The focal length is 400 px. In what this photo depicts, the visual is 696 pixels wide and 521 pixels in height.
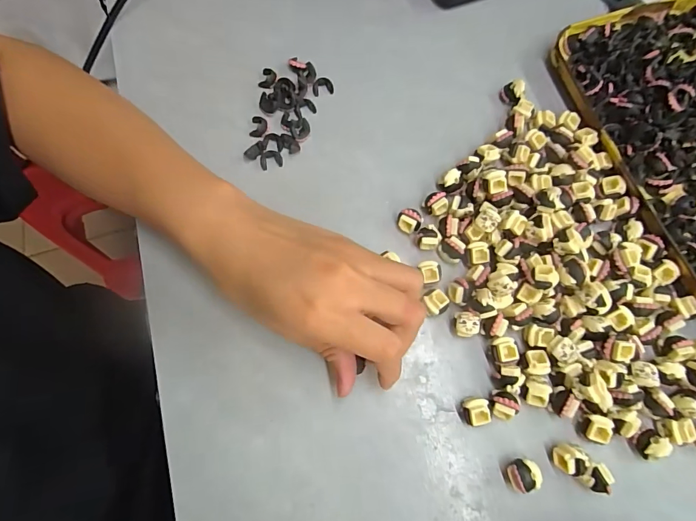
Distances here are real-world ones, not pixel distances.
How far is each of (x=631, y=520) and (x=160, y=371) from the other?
27.8cm

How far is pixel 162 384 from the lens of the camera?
0.791 ft

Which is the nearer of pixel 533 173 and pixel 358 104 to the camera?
pixel 533 173

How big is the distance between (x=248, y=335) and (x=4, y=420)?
0.139 meters

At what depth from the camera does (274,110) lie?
298 mm

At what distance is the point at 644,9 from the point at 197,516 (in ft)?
1.545

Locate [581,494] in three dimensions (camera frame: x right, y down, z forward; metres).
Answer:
(0.130, 0.131, 0.224)

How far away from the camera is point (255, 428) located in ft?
0.777

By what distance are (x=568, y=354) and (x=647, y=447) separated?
0.210 ft

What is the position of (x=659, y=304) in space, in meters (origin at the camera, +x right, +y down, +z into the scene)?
(0.192, 0.027, 0.246)

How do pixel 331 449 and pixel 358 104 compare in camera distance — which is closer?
pixel 331 449

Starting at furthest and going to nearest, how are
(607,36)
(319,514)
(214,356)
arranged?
(607,36) > (214,356) > (319,514)

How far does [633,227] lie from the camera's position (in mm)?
260

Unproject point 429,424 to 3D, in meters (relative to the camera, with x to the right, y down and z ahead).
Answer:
(0.048, 0.097, 0.237)

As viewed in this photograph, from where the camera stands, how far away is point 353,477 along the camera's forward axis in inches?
8.98

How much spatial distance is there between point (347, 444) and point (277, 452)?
40mm

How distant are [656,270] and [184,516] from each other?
318mm

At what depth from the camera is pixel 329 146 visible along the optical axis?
0.294m

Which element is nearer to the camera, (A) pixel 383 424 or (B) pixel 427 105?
(A) pixel 383 424

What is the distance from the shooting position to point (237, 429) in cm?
23.7

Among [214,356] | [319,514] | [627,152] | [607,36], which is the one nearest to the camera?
[319,514]

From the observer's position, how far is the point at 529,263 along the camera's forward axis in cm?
25.0

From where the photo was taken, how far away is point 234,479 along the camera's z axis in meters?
0.228
